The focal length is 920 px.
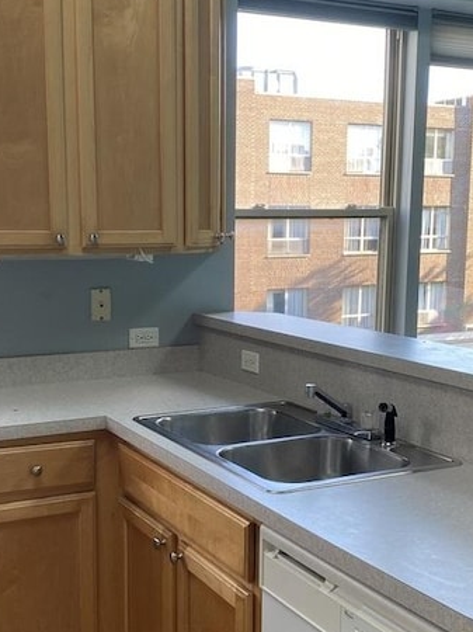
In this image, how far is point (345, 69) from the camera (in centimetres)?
379

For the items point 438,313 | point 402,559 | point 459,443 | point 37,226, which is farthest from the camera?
point 438,313

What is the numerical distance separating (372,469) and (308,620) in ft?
2.17

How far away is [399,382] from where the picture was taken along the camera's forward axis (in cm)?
239

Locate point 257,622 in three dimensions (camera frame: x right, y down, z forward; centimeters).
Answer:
(5, 65, 192)

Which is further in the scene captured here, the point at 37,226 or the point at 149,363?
the point at 149,363

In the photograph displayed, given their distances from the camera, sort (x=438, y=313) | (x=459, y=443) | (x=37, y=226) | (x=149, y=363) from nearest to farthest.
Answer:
(x=459, y=443), (x=37, y=226), (x=149, y=363), (x=438, y=313)

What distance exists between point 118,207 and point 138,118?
27cm

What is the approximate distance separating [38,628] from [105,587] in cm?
23

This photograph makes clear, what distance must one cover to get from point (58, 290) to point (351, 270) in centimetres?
135

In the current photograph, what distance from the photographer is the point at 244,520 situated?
193 cm

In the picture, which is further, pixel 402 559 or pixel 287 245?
pixel 287 245

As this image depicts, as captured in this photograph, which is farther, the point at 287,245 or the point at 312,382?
the point at 287,245

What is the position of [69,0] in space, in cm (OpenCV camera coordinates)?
(-47, -88, 266)

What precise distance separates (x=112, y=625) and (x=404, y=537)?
1341 millimetres

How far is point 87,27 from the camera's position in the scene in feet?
8.82

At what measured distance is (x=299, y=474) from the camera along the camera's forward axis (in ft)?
8.00

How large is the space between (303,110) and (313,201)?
0.36m

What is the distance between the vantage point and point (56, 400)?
281cm

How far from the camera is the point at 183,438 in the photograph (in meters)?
2.37

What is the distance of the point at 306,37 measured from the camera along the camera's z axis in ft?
12.0

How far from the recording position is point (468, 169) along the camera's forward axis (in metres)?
4.21

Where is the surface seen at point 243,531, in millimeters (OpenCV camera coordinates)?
(15, 456, 1920)
